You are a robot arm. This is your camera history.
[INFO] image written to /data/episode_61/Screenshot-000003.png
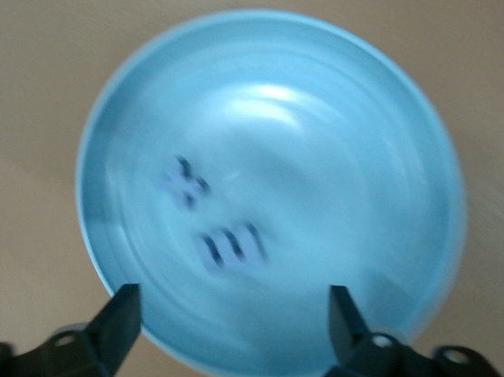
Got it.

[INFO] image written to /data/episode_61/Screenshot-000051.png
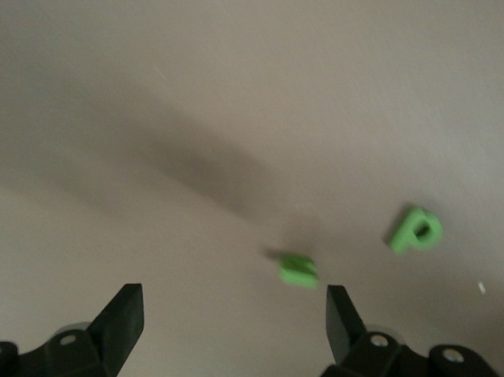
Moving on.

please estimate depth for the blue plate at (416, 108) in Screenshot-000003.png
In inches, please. Around 6.2 in.
